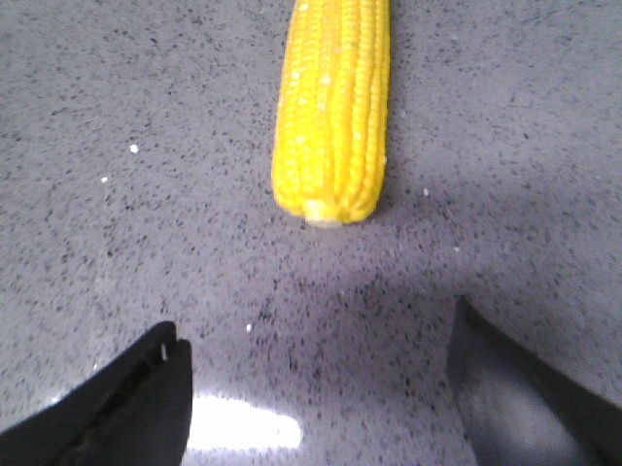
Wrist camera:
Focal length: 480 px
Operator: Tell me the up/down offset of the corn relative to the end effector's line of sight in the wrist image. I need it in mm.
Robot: Up 39 mm
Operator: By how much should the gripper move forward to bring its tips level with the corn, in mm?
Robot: 107 mm
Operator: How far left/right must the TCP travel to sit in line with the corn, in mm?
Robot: Right 6 mm
